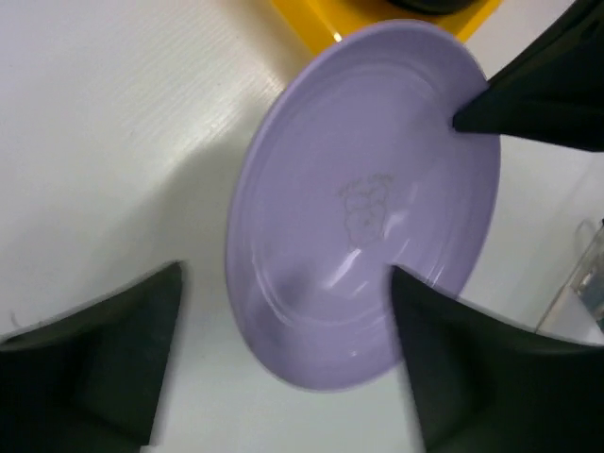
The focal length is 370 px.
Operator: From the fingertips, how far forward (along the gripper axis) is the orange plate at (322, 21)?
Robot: Still 9.6 inches.
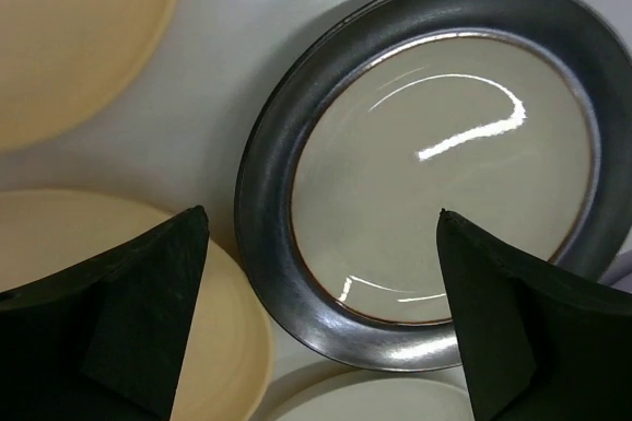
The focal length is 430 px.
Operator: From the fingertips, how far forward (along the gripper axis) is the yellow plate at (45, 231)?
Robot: Still 1.1 inches.
